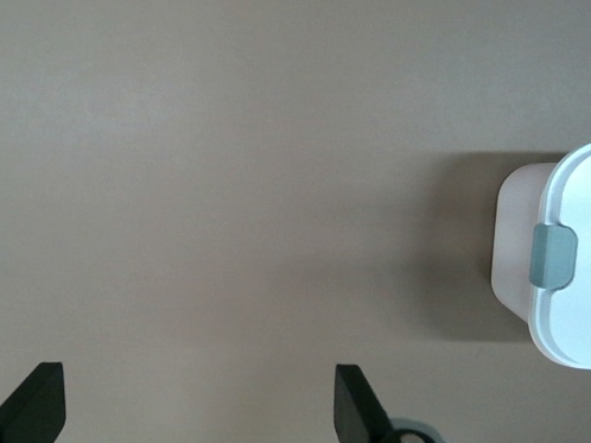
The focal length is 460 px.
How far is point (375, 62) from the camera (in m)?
0.589
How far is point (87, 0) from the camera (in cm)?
59.2
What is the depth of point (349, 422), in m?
0.132
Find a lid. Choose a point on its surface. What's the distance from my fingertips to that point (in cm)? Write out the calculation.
Where the fingertips would meet: pixel (199, 389), depth ≈ 16.4 cm
Lid: pixel (565, 320), depth ≈ 47.2 cm
Ahead = object depth - fingertip depth = 47.2 - 16.4 = 30.8 cm
Right of the fingertips ≈ 36.0 cm
Down from the fingertips ≈ 4.6 cm
Distance = √(ahead² + right² + down²) = √(30.8² + 36.0² + 4.6²) = 47.6 cm
